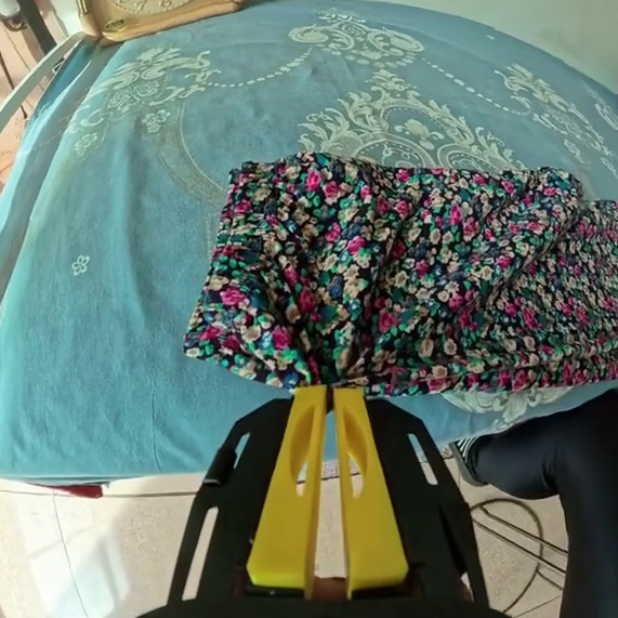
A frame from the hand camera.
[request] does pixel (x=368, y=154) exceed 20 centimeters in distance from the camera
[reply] yes
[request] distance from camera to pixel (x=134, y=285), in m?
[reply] 0.334 meters
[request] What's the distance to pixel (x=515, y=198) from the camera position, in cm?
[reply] 34.9 centimeters
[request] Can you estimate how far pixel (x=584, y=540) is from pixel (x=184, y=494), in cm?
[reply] 114.8 centimeters
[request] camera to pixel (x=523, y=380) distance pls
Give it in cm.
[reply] 27.3 centimeters
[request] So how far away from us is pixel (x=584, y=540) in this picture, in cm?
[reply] 22.7 centimeters
